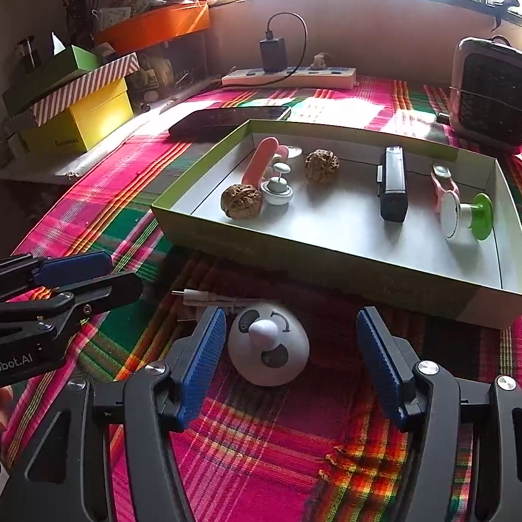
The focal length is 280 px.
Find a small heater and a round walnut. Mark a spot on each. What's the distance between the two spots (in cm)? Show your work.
Small heater: at (496, 81), depth ≈ 21.5 cm
Round walnut: at (240, 200), depth ≈ 19.4 cm
Gap across the image ≈ 30.7 cm
Depth gap = 21.5 − 19.4 = 2.1 cm
Straight-line distance = √(gap across the image² + depth gap²) = √(30.7² + 2.1²) = 30.8 cm
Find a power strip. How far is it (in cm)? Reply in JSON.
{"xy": [329, 77], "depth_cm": 42.9}
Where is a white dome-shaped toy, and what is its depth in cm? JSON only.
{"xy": [268, 343], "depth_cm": 12.3}
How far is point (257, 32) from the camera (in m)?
0.55
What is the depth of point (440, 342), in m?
0.13
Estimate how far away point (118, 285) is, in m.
0.13
